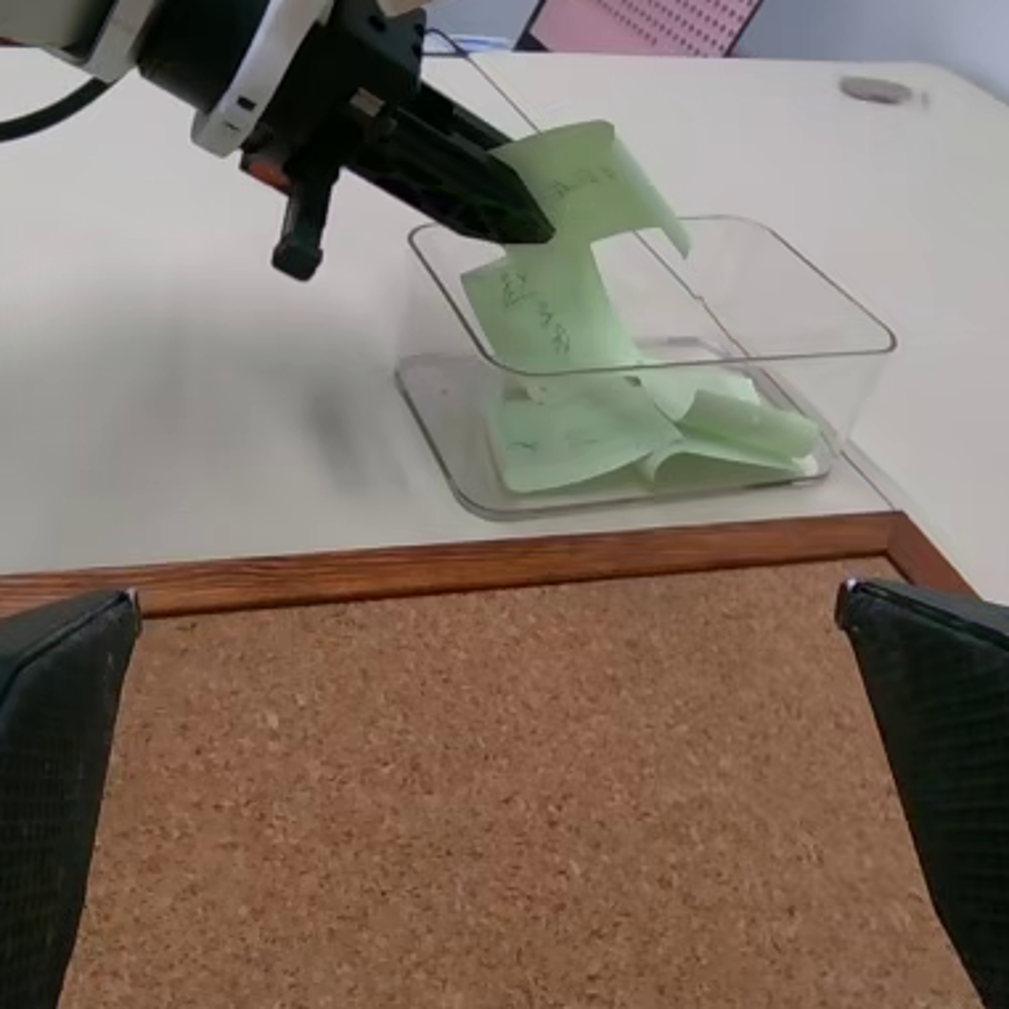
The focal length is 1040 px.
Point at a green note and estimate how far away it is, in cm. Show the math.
Position in the image: (578, 168)
Edge pixels: (558, 226), (641, 169)
Apparent size = √((641 − 558)² + (226 − 169)²) = 101 px
Physical size ≈ 3.2 cm
Depth = focal length × physical size / apparent size = 1040 × 3.2 / 101 = 33.0 cm
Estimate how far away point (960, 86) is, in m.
0.75
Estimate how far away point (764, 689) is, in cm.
27.4
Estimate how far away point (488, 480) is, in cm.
33.3
